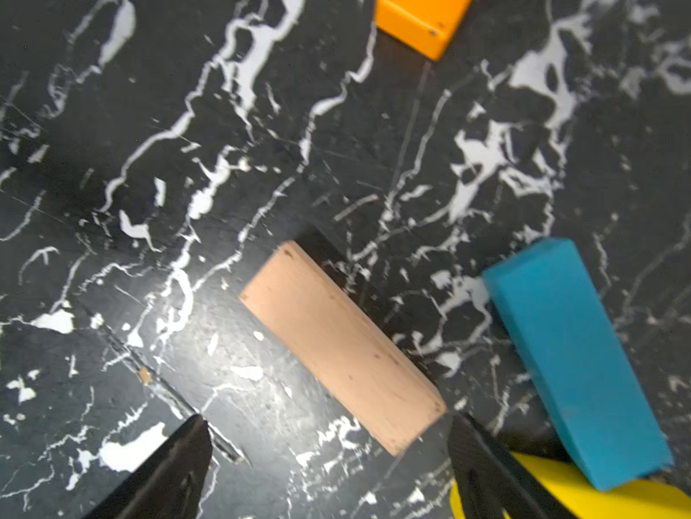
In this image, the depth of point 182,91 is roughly 12 cm.
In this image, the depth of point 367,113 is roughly 12 cm.
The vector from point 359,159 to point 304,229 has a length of 4 cm.
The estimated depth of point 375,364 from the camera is 12 cm.
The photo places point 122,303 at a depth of 13 cm.
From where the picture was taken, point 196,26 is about 12 cm away.
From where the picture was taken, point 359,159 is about 12 cm away.
